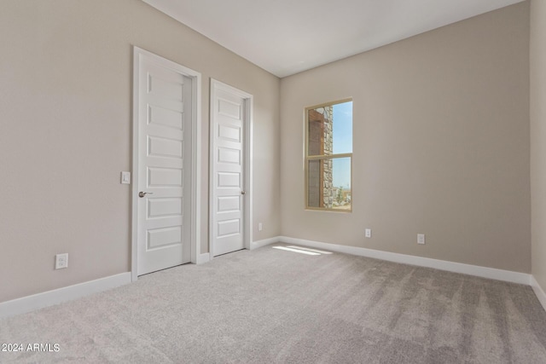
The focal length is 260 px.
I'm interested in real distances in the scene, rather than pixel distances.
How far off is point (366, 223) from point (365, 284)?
1.26 metres

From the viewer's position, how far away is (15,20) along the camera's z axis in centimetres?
205

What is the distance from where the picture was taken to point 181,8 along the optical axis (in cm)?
296

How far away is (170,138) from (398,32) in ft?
10.4

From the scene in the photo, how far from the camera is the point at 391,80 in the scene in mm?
3615

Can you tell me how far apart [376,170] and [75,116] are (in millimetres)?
3537

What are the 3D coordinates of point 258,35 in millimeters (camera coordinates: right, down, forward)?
(-185, -1932, 3475)

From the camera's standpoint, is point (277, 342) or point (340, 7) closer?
point (277, 342)

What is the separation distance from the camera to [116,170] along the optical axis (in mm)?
2633

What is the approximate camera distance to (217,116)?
3.79 m

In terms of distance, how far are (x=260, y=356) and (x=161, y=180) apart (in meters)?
2.27

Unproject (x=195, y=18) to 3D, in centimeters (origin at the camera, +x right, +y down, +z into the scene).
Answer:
(-91, -194, 312)

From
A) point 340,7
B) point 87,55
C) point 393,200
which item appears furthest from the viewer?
point 393,200

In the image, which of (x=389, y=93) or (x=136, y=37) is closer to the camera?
(x=136, y=37)

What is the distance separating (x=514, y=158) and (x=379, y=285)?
196 centimetres

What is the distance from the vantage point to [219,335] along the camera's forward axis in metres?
1.78

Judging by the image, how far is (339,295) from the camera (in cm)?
244

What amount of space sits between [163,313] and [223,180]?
2.09 metres

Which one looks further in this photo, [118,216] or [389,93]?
[389,93]

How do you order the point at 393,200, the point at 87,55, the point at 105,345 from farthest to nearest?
the point at 393,200, the point at 87,55, the point at 105,345

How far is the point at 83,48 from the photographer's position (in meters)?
2.40

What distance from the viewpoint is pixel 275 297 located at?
239 centimetres

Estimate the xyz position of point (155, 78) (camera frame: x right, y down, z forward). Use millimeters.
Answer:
(-1358, -1195, 3055)
